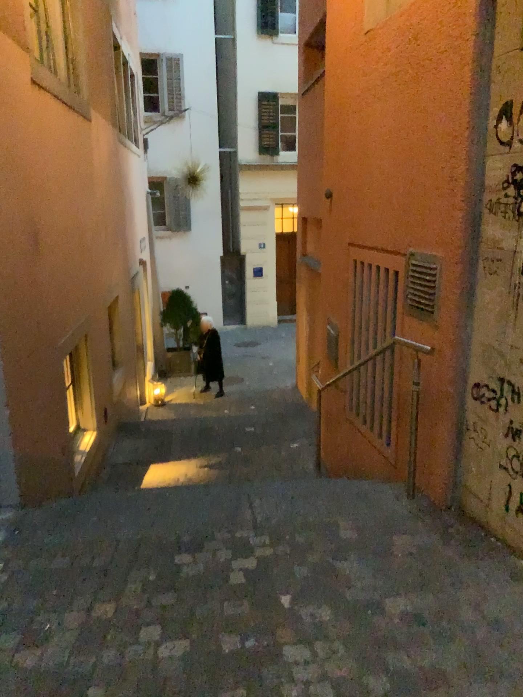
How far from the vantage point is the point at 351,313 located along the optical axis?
425cm

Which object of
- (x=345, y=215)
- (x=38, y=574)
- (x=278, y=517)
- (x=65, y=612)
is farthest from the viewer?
(x=345, y=215)

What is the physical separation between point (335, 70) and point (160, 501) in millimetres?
3271

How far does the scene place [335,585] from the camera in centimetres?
237

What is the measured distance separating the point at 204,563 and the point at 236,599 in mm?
321

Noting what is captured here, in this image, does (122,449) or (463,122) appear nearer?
(463,122)

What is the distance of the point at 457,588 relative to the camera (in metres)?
2.33

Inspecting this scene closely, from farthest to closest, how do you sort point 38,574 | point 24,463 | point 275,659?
point 24,463 > point 38,574 > point 275,659

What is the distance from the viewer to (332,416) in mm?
4562

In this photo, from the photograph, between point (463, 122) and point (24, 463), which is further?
point (24, 463)

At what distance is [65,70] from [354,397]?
11.3 feet

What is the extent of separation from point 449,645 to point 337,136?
3.56 meters

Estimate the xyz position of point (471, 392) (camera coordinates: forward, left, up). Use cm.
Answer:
(290, -105, -26)

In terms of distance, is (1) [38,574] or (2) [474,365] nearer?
(1) [38,574]

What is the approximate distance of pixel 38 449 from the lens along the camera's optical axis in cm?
332

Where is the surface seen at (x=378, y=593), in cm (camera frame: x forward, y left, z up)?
(231, -47, -100)

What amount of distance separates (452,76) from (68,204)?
2.95 meters

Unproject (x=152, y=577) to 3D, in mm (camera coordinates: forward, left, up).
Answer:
(2480, 461, -1010)

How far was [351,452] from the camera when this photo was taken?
4.41 metres

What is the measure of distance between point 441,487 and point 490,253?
49.6 inches

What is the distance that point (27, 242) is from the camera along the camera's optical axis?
3371mm

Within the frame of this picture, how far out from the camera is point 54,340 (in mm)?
3869

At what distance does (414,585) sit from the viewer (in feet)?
7.73
